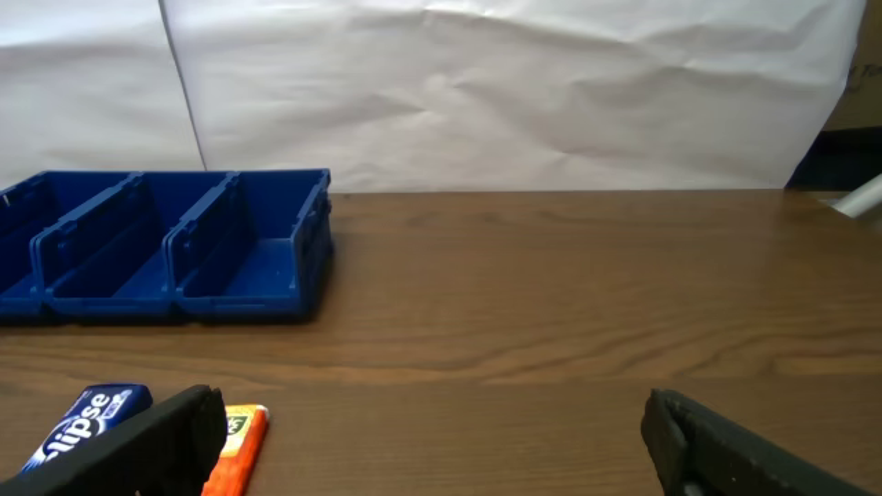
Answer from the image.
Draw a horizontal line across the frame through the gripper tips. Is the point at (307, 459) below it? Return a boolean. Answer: True.
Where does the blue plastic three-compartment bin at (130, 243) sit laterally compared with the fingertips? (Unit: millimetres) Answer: Maybe 302 millimetres to the left.
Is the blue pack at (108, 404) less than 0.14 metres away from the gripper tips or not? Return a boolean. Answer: false
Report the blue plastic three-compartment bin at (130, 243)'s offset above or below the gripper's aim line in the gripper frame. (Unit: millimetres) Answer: You'd move 123 millimetres down.
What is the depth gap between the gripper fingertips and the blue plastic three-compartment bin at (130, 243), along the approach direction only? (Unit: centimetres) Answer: The blue plastic three-compartment bin at (130, 243): 30.5 centimetres.
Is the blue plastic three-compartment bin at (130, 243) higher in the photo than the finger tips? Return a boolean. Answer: True.
